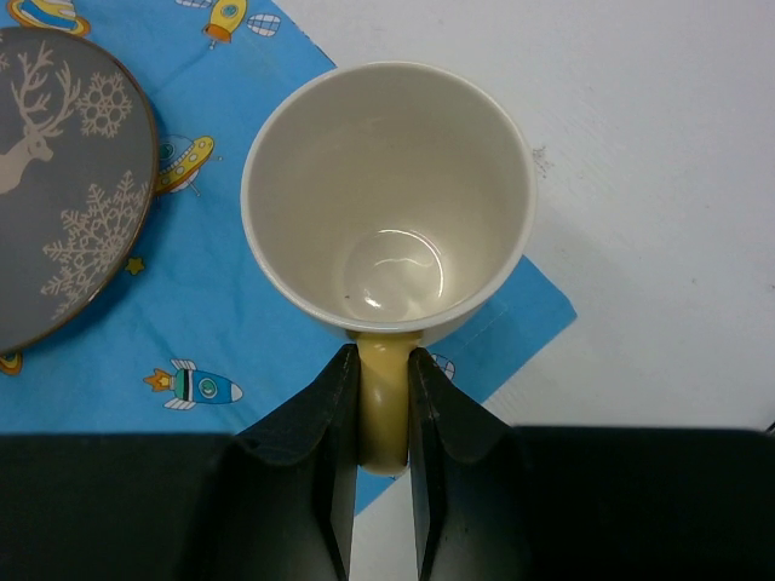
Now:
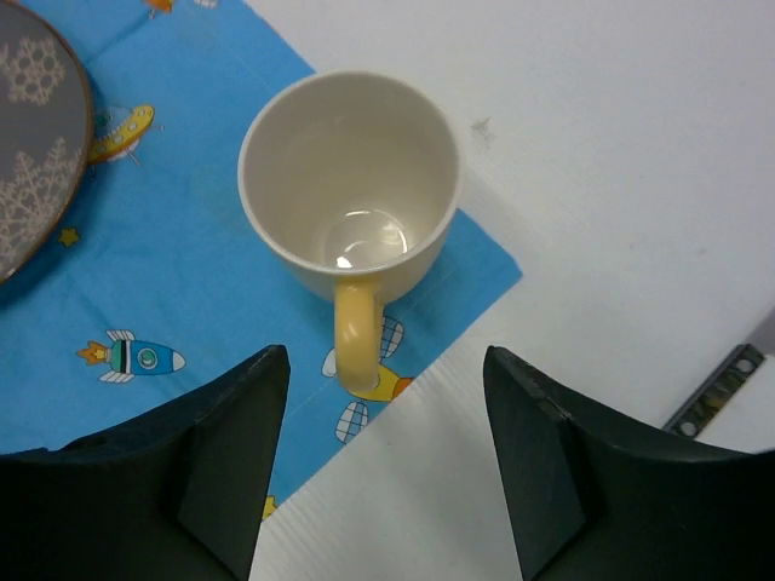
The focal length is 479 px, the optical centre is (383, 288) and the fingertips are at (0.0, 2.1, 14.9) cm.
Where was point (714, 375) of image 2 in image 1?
out of view
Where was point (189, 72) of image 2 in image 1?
[247, 102]
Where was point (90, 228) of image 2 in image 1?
[154, 258]
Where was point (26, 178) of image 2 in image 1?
[97, 209]
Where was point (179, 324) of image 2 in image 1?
[237, 356]
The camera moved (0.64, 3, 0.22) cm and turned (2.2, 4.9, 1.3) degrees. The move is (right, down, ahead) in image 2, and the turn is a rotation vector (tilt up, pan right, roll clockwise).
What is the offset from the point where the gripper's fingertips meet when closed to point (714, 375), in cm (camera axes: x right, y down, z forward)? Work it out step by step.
Same point in image 1: out of view, so can't triangulate
Depth: about 24.8 cm
Right of the camera: about 17.4 cm
Down from the camera: about 4.5 cm
Offset = (right, down, depth) - fingertips = (17.4, 4.5, 24.8) - (0.0, 2.1, 14.9) = (17.4, 2.4, 9.9) cm
Between the fingers? no
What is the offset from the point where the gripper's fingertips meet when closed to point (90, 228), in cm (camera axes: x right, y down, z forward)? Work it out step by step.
Same point in image 1: (154, 258)
Lens distortion: small
Corrected for the turn = (154, 258) rotated by (-2.2, -4.9, -1.3) degrees = (101, 281)
Shift in y = 281 - 228 = 53 px
Pixels from centre = 281 - 288 = -7 px
Depth = (focal length * move down - pixels from centre * move ahead) / shift = (479 * 3 - (-7) * 0.22) / 53 = (1437 - (-1.54)) / 53 = 1438.54 / 53 = 27.1 cm
Right of the camera: about -16.8 cm
Down from the camera: about -3.5 cm
Offset = (right, down, depth) - fingertips = (-16.8, -3.5, 27.1) - (0.0, 2.1, 14.9) = (-16.8, -5.6, 12.2) cm
Between the fingers? no
